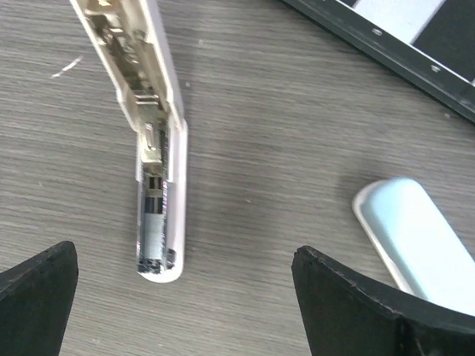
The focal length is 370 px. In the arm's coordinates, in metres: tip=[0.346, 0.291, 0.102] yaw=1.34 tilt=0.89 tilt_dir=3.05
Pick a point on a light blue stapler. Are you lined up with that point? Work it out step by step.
Light blue stapler: pixel (436, 272)
Spot straight below the gripper: (209, 239)
Gap right in the picture ≈ 0.114 m
Gap up in the picture ≈ -0.012 m
Picture right, in the arm's axes = (cos(yaw), sin(yaw)) = (cos(1.34), sin(1.34)) = (0.229, 0.973)
Picture up, in the arm's axes = (-sin(yaw), cos(yaw)) = (-0.973, 0.229)
Move = gap right · picture right + gap up · picture up = 0.114 · (0.229, 0.973) + (-0.012) · (-0.973, 0.229) = (0.038, 0.108) m
New position = tip + move = (0.346, 0.291) + (0.038, 0.108) = (0.384, 0.399) m
Length of the move = √(0.038² + 0.108²) = 0.114 m
Lined up (within 0.02 m)? 0.114 ≥ 0.02, so no
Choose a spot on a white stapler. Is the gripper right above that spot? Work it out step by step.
White stapler: pixel (121, 21)
Spot straight below the gripper: (209, 239)
Gap right in the picture ≈ -0.022 m
Gap up in the picture ≈ 0.091 m
Picture right, in the arm's axes = (cos(yaw), sin(yaw)) = (cos(1.34), sin(1.34)) = (0.229, 0.973)
Picture up, in the arm's axes = (-sin(yaw), cos(yaw)) = (-0.973, 0.229)
Move = gap right · picture right + gap up · picture up = -0.022 · (0.229, 0.973) + 0.091 · (-0.973, 0.229) = (-0.094, -0.001) m
New position = tip + move = (0.346, 0.291) + (-0.094, -0.001) = (0.252, 0.290) m
Length of the move = √((-0.094)² + (-0.001)²) = 0.094 m
Lined up (within 0.02 m)? 0.094 ≥ 0.02, so no
